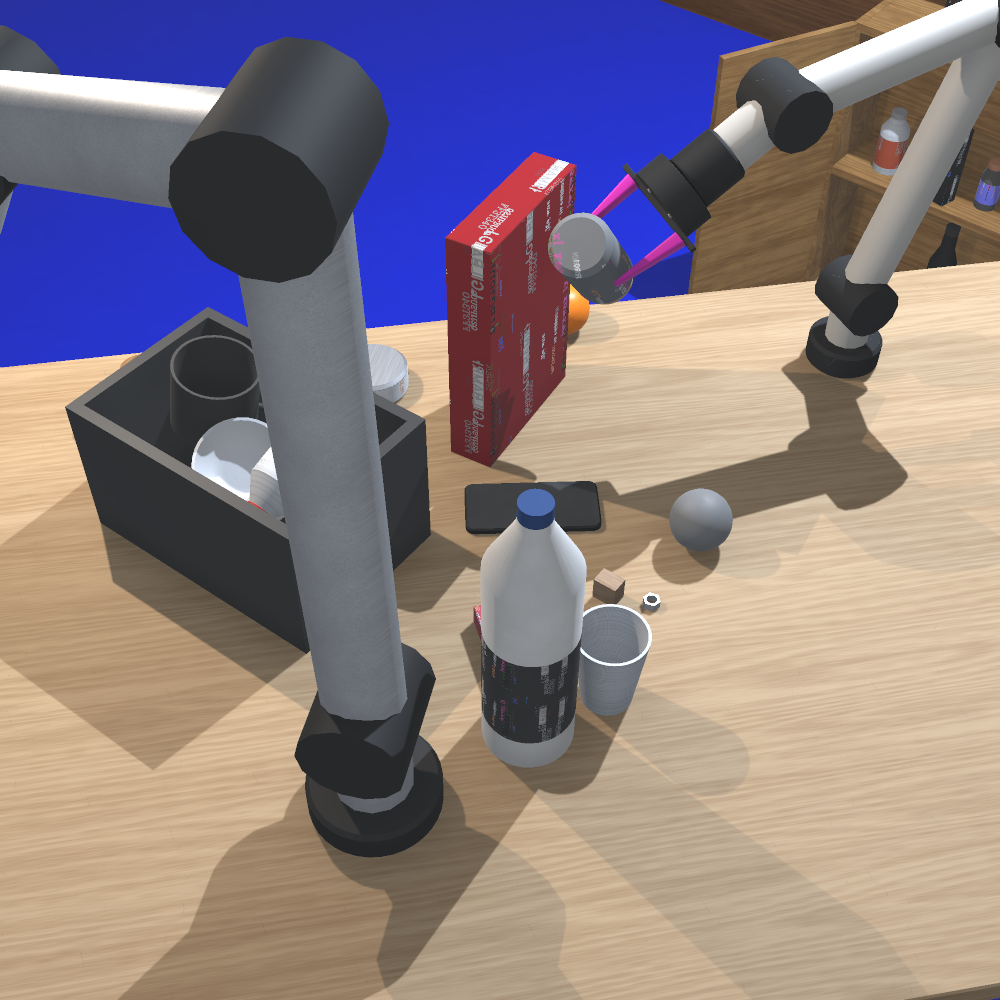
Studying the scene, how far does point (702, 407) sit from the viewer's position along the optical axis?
159.7 cm

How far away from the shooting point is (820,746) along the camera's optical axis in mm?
1268

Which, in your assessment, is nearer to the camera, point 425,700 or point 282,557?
point 425,700

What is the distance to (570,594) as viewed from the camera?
1.09 metres

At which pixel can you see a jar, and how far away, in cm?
[590,257], 130.5 cm

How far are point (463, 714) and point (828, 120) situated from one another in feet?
2.25

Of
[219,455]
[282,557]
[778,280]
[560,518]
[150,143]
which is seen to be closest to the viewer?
[150,143]

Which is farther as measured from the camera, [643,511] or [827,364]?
[827,364]

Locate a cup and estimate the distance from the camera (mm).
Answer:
(614, 645), 1295 mm

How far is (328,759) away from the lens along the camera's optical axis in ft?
3.60

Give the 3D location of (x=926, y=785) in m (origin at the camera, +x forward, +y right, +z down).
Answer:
(1.239, 0.394, 0.263)

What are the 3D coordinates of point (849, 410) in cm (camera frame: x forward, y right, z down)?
(159.5, 41.5, -10.6)

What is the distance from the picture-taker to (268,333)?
31.45 inches

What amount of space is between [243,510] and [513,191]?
437 millimetres

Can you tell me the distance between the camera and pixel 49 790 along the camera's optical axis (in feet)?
4.04

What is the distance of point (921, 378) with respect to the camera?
1.64m

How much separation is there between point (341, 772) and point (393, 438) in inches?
13.81

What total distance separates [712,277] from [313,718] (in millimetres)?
2053

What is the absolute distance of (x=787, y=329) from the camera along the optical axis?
170.0 centimetres
